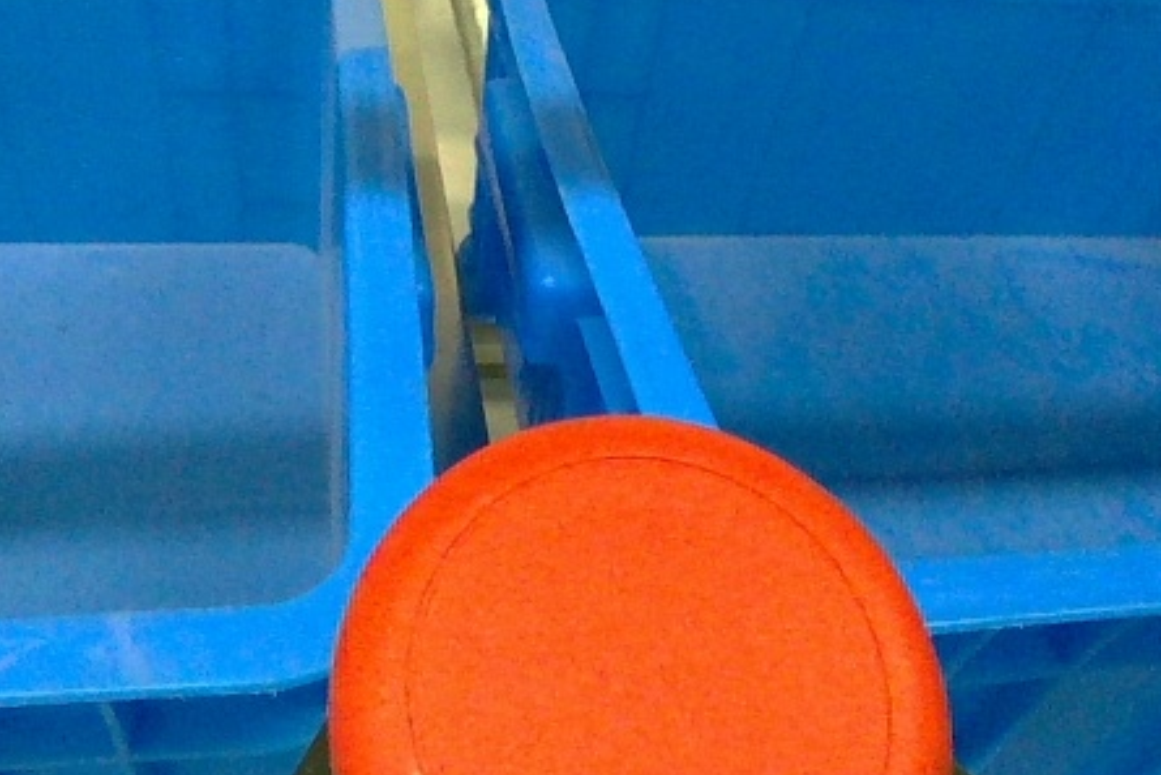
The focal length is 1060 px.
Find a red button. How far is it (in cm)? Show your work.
Position in the image: (640, 703)
Opposite edges: (330, 699), (945, 699)
Size in pixels = 945 - 330 = 615 px
Physical size: about 3.7 cm
Distance from the camera = focal length * physical size / size in pixels = 1060 * 3.7 / 615 = 6.4 cm
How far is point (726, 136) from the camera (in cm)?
47.7
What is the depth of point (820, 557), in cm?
6.6
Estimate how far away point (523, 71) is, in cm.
31.0
